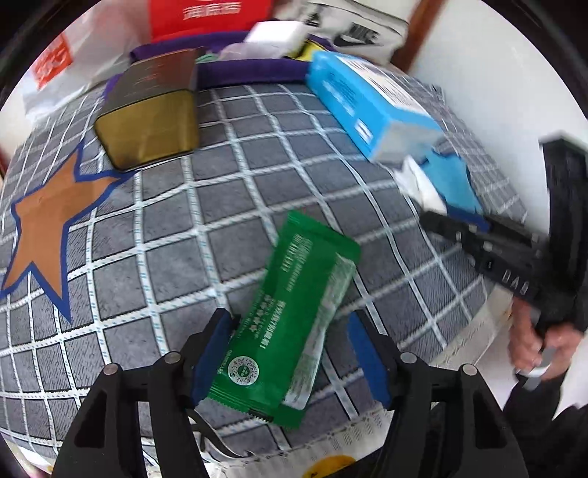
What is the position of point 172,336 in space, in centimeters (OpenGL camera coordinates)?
(-6.5, -4.5, -10.7)

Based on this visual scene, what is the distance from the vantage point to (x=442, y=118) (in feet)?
1.007

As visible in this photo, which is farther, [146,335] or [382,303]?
[382,303]

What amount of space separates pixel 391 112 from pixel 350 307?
0.158m

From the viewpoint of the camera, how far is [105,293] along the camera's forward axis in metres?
0.105

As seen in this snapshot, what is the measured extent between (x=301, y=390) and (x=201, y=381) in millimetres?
61

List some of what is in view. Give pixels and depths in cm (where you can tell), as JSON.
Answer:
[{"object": "green foil packet", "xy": [301, 302], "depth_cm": 12.7}, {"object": "orange star", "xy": [48, 221]}, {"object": "dark tin box", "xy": [151, 110], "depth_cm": 10.7}, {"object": "grey checked bedspread", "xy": [228, 206], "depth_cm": 14.5}]

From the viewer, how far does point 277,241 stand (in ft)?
0.456

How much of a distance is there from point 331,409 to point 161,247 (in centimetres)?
14.0

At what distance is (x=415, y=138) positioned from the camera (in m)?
0.168

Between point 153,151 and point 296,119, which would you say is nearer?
point 153,151

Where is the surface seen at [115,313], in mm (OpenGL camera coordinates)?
(-106, -35, -103)

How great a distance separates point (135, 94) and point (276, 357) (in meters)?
0.193

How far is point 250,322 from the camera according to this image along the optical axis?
11.7cm

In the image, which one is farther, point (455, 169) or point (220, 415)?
point (455, 169)

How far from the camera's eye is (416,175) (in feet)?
0.594

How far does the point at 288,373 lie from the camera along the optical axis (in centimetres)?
11.0

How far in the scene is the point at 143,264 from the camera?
117mm
